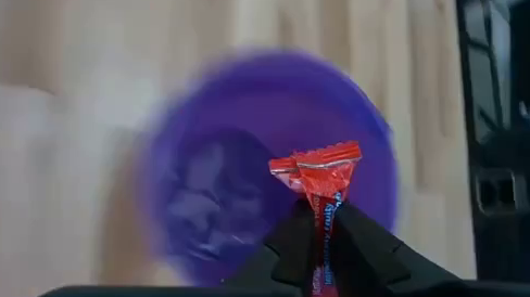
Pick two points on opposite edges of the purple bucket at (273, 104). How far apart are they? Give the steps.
Actual span ≈ 17.8 cm
Edges: (142, 197), (384, 121)
Apparent span = √((384 − 142)² + (197 − 121)²) = 254 px
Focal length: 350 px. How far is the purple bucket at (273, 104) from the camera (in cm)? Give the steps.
Depth = focal length × actual span ÷ apparent span = 350 × 17.8 ÷ 254 = 24.5 cm
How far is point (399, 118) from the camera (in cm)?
39.4
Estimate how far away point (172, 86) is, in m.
0.278
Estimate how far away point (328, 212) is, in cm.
9.6
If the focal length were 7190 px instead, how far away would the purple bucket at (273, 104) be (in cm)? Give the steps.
Depth = focal length × actual span ÷ apparent span = 7190 × 17.8 ÷ 254 = 503.9 cm
